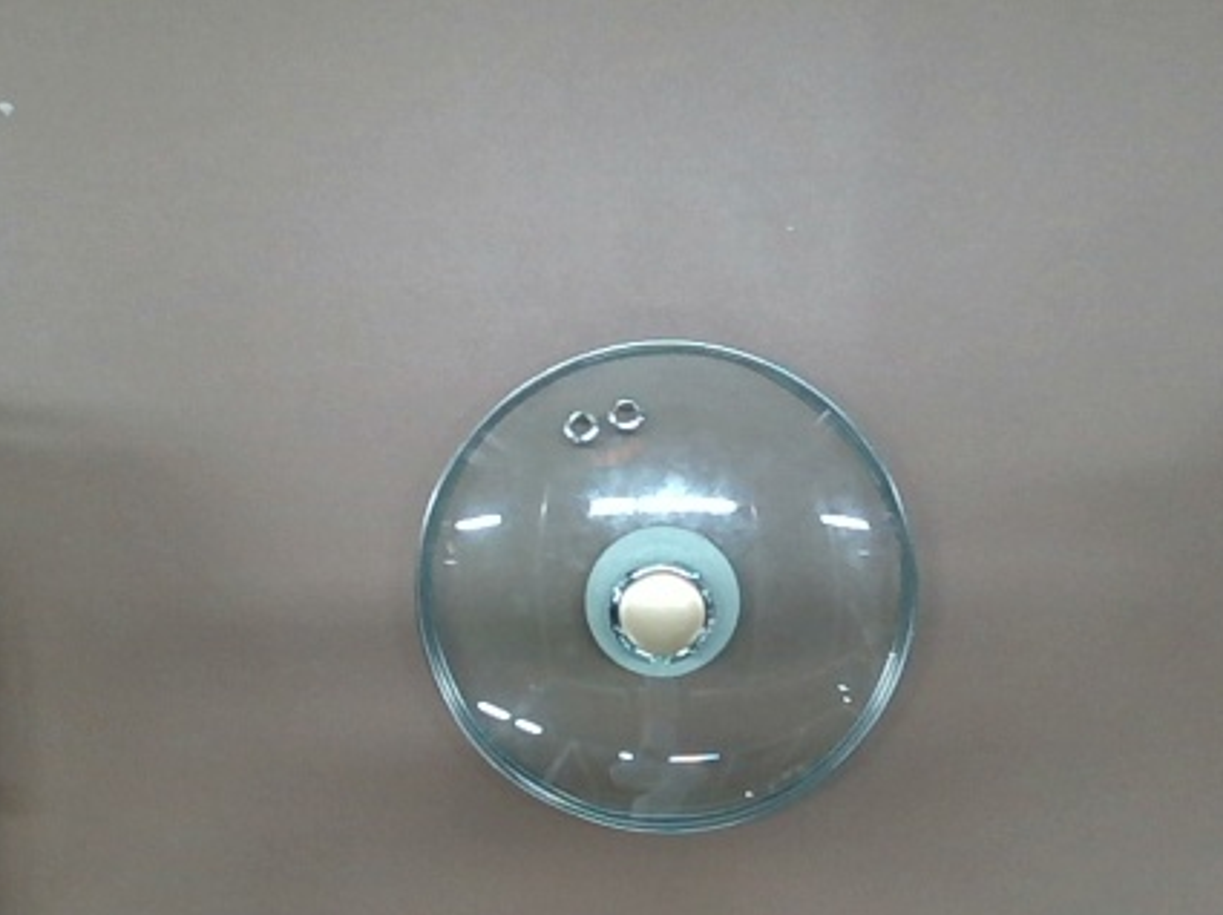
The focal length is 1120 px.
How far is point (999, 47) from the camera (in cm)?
49.7
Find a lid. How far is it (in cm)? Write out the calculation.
Location: (666, 585)
Edges: (418, 585), (913, 585)
Apparent span = 913 - 418 = 495 px
Real span ≈ 23.9 cm
Distance from the camera = focal length * real span / apparent span = 1120 * 23.9 / 495 = 54.1 cm
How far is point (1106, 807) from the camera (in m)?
0.544
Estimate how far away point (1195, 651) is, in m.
0.531
